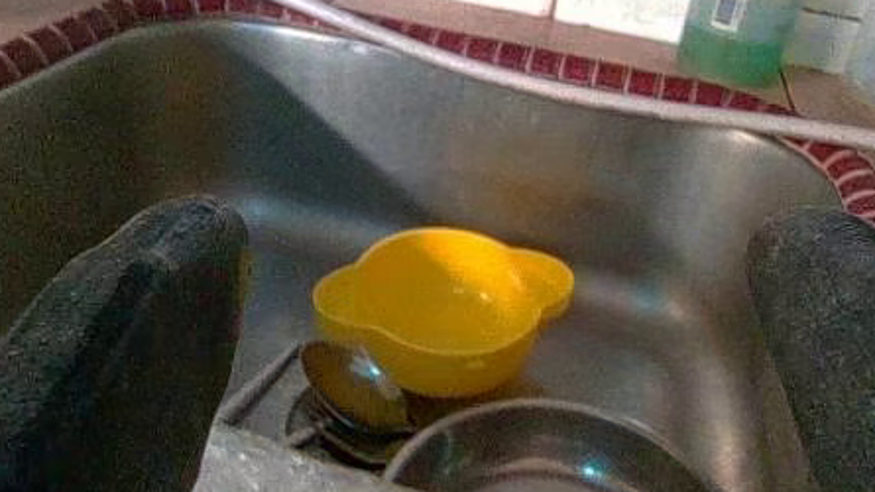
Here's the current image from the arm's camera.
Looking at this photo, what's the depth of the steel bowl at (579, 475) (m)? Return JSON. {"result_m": 0.390}
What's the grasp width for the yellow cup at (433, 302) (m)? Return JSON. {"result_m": 0.108}
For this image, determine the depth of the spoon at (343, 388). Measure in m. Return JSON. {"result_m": 0.416}
